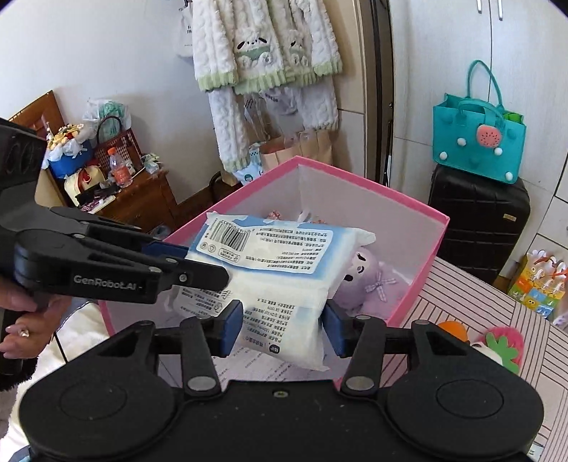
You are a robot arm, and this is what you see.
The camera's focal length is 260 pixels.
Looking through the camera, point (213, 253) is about 7.9 in away.
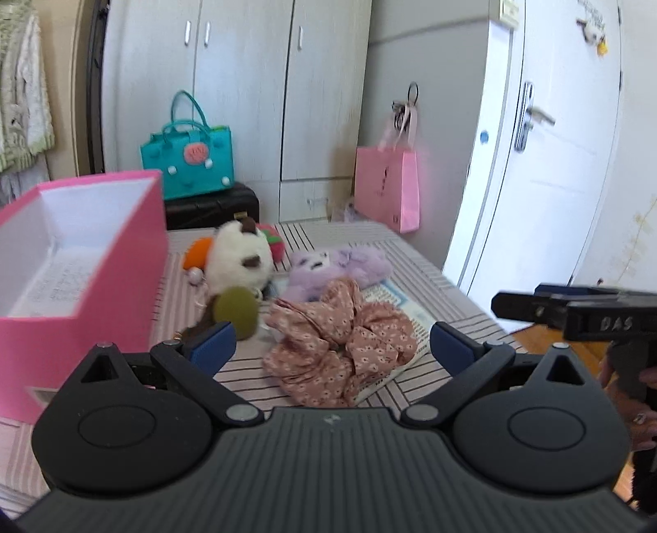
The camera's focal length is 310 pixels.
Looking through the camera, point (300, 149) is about 47.4 in away.
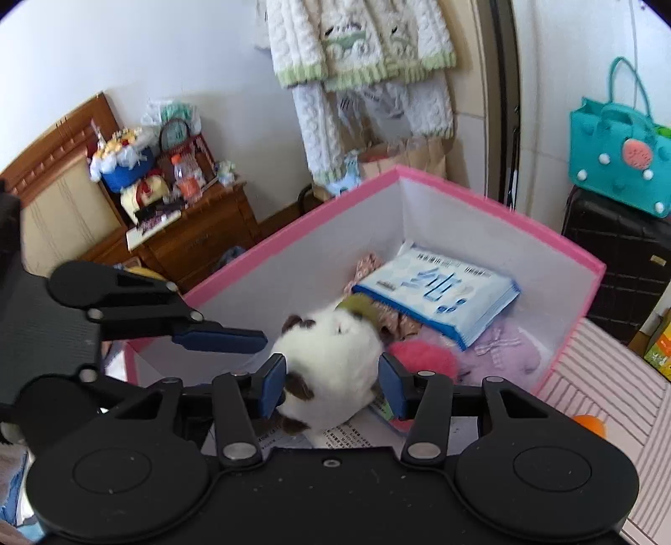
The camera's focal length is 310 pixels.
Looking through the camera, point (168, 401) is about 3.0 in away.
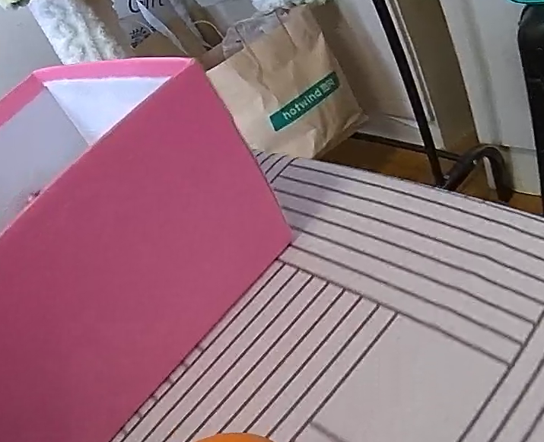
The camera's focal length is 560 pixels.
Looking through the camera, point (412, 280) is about 9.8 in away.
